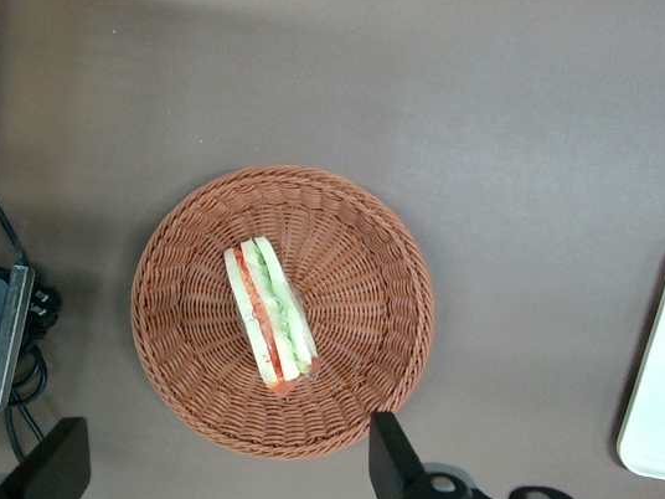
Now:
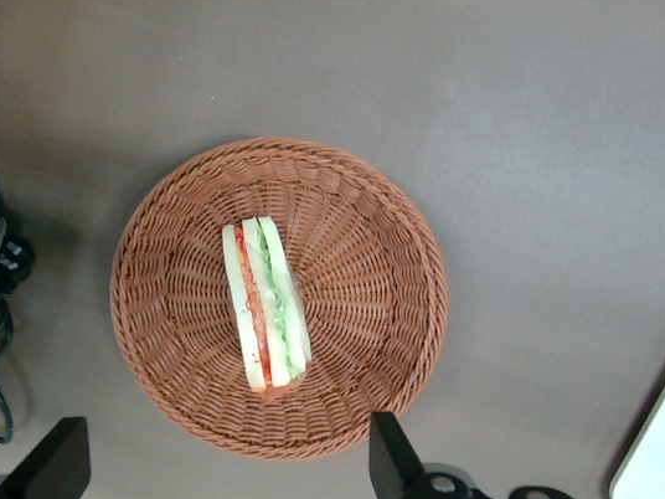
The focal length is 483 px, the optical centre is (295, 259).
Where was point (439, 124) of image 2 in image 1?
[402, 136]
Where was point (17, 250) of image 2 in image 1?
[45, 297]
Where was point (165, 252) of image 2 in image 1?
[176, 281]
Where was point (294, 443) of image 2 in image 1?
[314, 440]
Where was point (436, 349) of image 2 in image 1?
[428, 334]
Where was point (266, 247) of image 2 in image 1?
[264, 263]
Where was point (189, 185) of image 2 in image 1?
[189, 218]
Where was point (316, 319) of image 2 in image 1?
[319, 323]
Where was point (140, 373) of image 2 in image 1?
[167, 392]
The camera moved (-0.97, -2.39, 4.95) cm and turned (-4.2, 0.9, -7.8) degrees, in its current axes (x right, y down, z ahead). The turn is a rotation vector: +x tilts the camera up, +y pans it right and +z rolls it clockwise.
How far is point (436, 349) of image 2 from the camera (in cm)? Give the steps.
In image 1: (428, 334)
Lens distortion: small
With the camera's turn undone = (428, 334) rotated by (4.2, -0.9, 7.8) degrees = (410, 315)
Disparity in y = 315 − 349 = -34 px
Pixels from centre = 315 − 259 = 56 px
Depth = (focal length × move down − pixels from centre × move ahead) ÷ disparity = (483 × (-2.39) − 56 × 4.95) ÷ (-34) = (-1154.37 − 277.2) ÷ (-34) = -1431.57 ÷ (-34) = 42.1 cm
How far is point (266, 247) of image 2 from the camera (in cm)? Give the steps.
In image 1: (264, 263)
Lens distortion: small
With the camera's turn undone = (264, 263) rotated by (4.2, -0.9, 7.8) degrees = (258, 223)
Disparity in y = 223 − 247 = -24 px
Pixels from centre = 223 − 259 = -36 px
Depth = (focal length × move down − pixels from centre × move ahead) ÷ disparity = (483 × (-2.39) − (-36) × 4.95) ÷ (-24) = (-1154.37 − (-178.2)) ÷ (-24) = -976.17 ÷ (-24) = 40.7 cm
